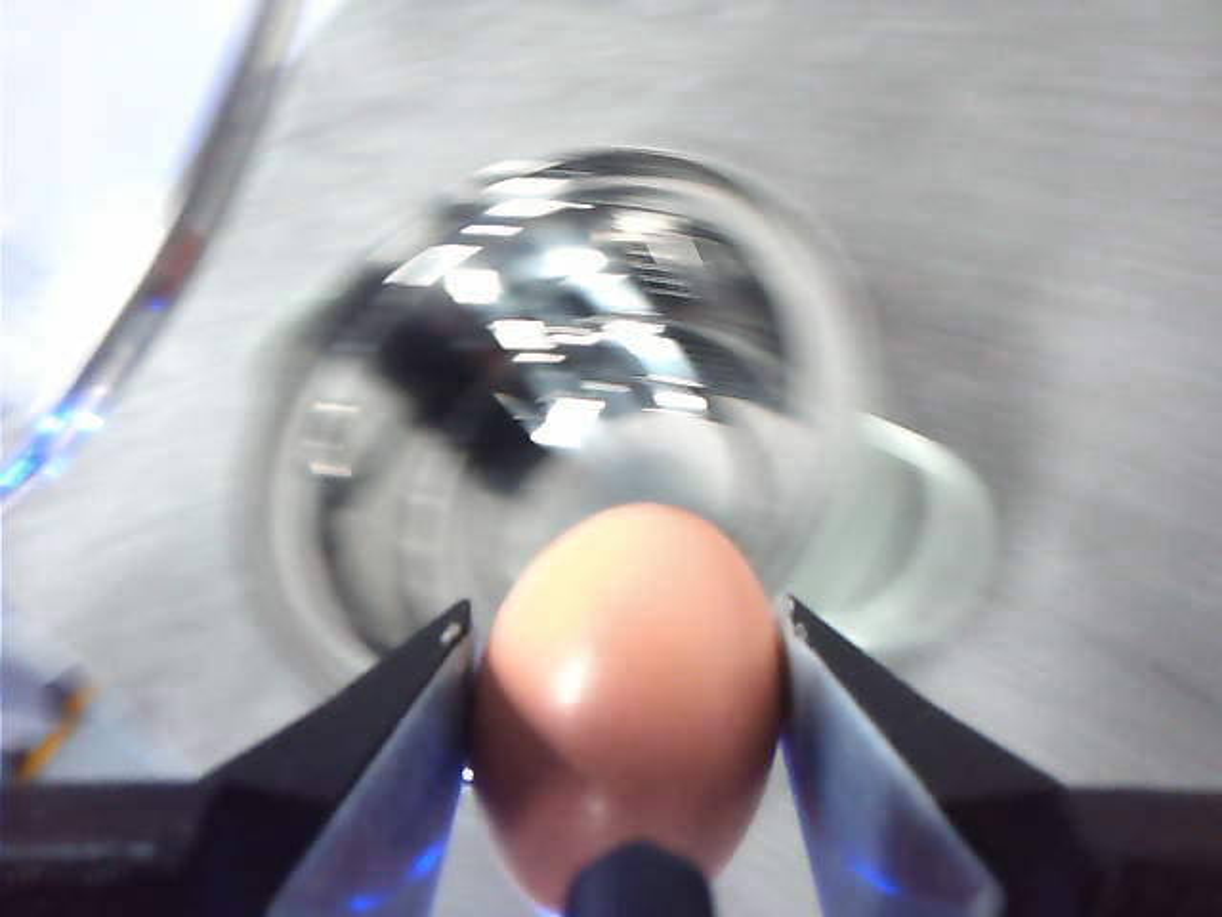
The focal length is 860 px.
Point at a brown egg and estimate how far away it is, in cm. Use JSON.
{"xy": [631, 677], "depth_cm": 10.1}
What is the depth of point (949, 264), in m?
0.428
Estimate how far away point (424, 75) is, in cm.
69.8
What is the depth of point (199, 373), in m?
0.623
